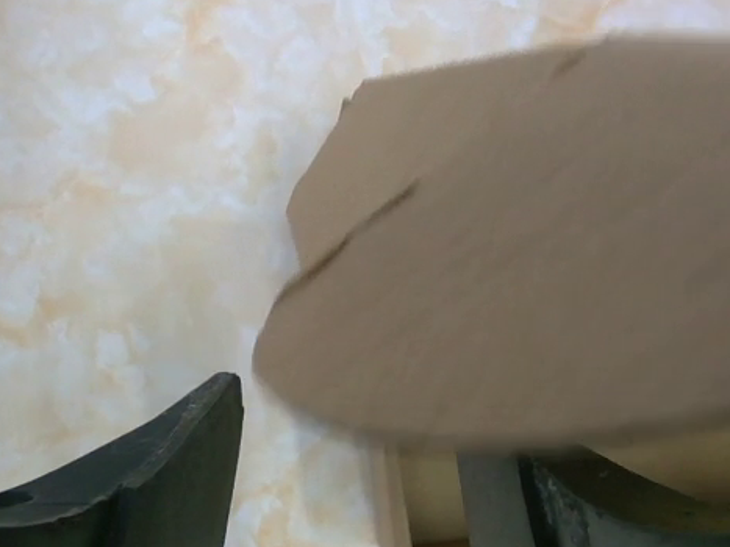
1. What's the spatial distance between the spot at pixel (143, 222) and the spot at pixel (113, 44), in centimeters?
9.7 centimeters
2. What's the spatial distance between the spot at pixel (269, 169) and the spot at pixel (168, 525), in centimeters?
23.0 centimeters
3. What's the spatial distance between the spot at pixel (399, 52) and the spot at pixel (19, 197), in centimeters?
20.1 centimeters
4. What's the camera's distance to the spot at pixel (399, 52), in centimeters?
32.6 centimeters
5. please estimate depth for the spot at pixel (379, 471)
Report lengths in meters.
0.263 meters
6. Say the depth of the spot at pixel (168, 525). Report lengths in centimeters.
8.6 centimeters
